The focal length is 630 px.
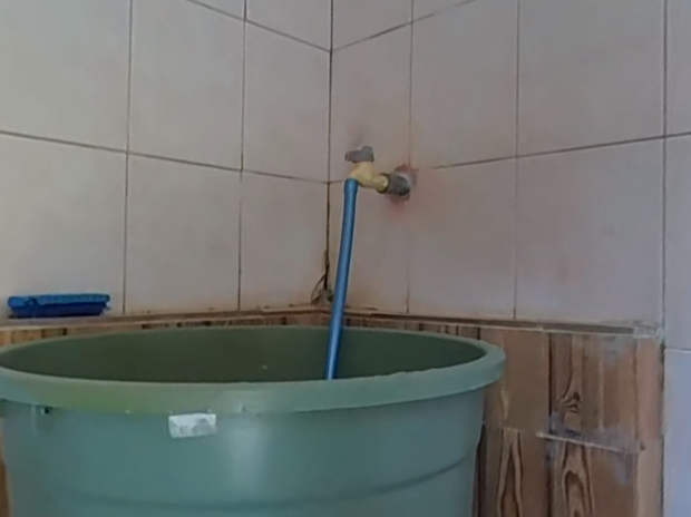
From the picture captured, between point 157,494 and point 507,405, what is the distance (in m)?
0.50

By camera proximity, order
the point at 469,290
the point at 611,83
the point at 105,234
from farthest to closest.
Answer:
the point at 469,290
the point at 105,234
the point at 611,83

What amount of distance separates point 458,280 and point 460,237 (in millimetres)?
103

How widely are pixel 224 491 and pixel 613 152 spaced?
0.59 meters

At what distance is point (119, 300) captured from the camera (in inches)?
34.12

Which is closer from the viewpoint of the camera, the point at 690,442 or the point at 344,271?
the point at 690,442

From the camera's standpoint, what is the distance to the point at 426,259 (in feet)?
3.59

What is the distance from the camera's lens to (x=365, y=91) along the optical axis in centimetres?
104.4

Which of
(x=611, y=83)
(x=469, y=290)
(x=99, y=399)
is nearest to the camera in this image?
(x=99, y=399)

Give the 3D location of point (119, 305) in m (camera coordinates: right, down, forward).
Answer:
(-0.313, 0.066, 0.868)

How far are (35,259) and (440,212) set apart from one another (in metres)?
0.60

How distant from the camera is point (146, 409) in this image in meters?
0.40

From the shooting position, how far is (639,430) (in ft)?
2.25

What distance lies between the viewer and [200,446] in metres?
0.42

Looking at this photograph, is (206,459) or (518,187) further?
(518,187)

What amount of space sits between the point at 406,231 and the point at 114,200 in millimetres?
483

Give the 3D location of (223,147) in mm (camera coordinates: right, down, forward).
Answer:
(-189, -172, 970)

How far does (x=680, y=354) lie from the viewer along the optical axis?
0.71 metres

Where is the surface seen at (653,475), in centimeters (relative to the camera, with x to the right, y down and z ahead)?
(34.7, 24.4, 70.3)

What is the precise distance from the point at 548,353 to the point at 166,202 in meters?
0.57

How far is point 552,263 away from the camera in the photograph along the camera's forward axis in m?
0.86

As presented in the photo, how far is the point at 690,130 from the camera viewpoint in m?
0.70

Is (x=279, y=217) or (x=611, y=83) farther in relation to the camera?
(x=279, y=217)
